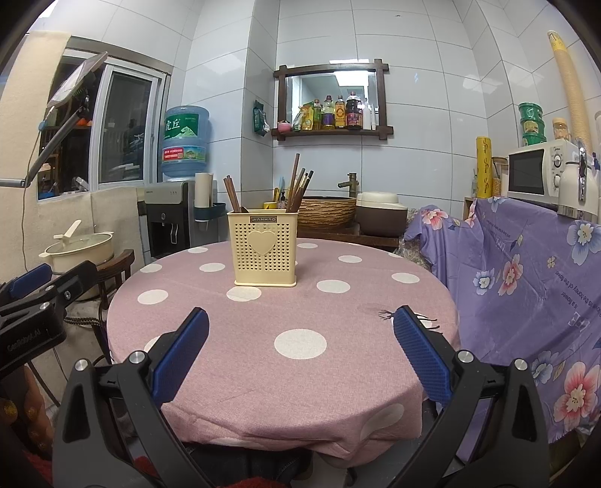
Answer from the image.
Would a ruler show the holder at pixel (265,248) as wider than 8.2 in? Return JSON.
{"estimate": false}

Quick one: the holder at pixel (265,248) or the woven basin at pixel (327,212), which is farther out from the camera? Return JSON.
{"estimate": "woven basin"}

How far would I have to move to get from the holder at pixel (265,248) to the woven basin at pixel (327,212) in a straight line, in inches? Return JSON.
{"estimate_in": 25.3}

